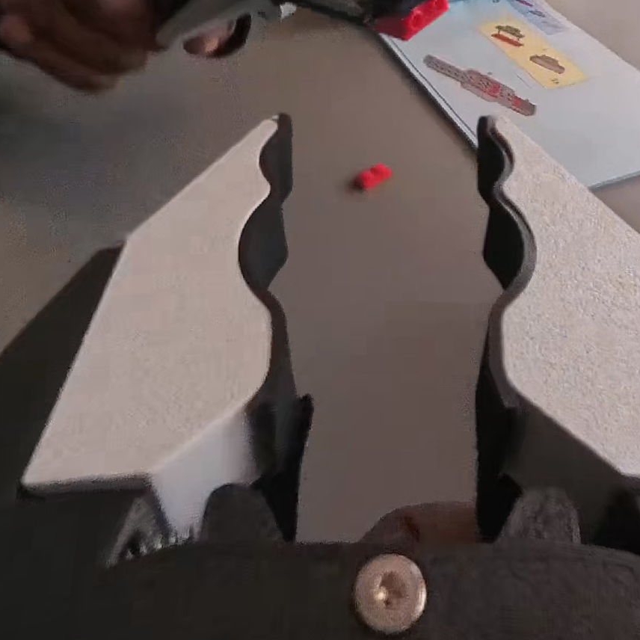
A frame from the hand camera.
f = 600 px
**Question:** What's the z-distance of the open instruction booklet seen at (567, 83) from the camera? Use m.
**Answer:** That's 0.306m.

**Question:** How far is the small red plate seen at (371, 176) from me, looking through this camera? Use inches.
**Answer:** Maybe 10.5in.

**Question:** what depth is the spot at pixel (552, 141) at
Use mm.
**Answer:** 277mm, roughly.

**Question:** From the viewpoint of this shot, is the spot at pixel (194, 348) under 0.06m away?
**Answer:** no

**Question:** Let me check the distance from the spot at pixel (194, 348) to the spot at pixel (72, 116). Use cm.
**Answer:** Around 28.0cm.

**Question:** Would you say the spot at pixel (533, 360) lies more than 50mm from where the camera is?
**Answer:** yes

